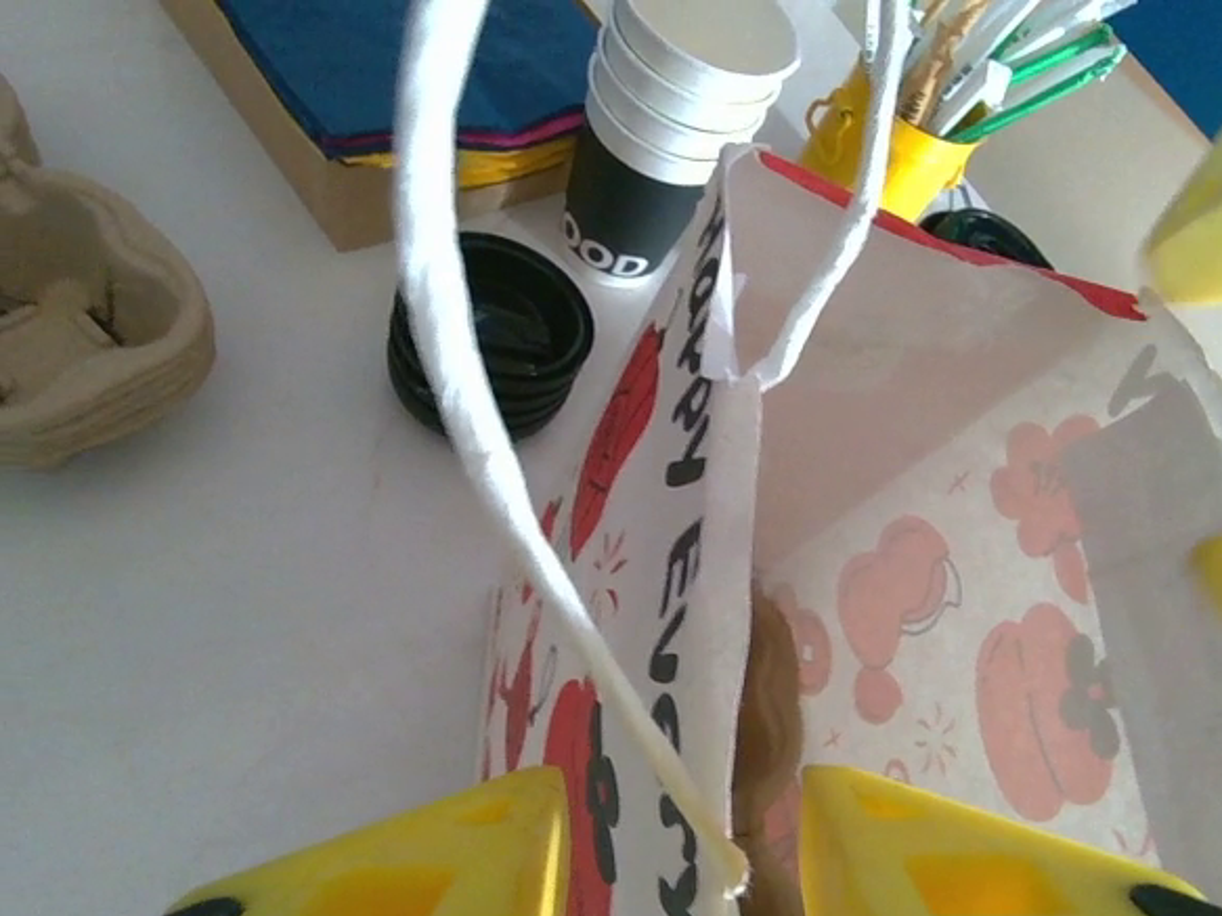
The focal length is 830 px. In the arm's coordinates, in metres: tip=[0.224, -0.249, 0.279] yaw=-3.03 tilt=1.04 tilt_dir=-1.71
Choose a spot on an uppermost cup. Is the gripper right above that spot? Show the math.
Uppermost cup: at (726, 51)
Where the gripper would land: (674, 812)
Error right in the image ≈ 0.065 m
Error up in the image ≈ 0.338 m
Image right, in the arm's axes = (cos(yaw), sin(yaw)) = (cos(-3.03), sin(-3.03)) = (-0.994, -0.111)
Image up, in the arm's axes = (-sin(yaw), cos(yaw)) = (0.111, -0.994)
Move = error right × image right + error up × image up = 0.065 × (-0.994, -0.111) + 0.338 × (0.111, -0.994) = (-0.027, -0.343) m
Goal = tip + move = (0.224, -0.249) + (-0.027, -0.343) = (0.197, -0.592) m
Length of the move = √((-0.027)² + (-0.343)²) = 0.344 m
Lined up (within 0.02 m)? 0.344 ≥ 0.02, so no
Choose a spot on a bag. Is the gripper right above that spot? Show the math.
Bag: at (969, 497)
Where the gripper would land: (674, 812)
Error right in the image ≈ 0.130 m
Error up in the image ≈ 0.113 m
Image right, in the arm's axes = (cos(yaw), sin(yaw)) = (cos(-3.03), sin(-3.03)) = (-0.994, -0.111)
Image up, in the arm's axes = (-sin(yaw), cos(yaw)) = (0.111, -0.994)
Move = error right × image right + error up × image up = 0.130 × (-0.994, -0.111) + 0.113 × (0.111, -0.994) = (-0.117, -0.127) m
Goal = tip + move = (0.224, -0.249) + (-0.117, -0.127) = (0.107, -0.376) m
Length of the move = √((-0.117)² + (-0.127)²) = 0.173 m
Lined up (within 0.02 m)? 0.173 ≥ 0.02, so no
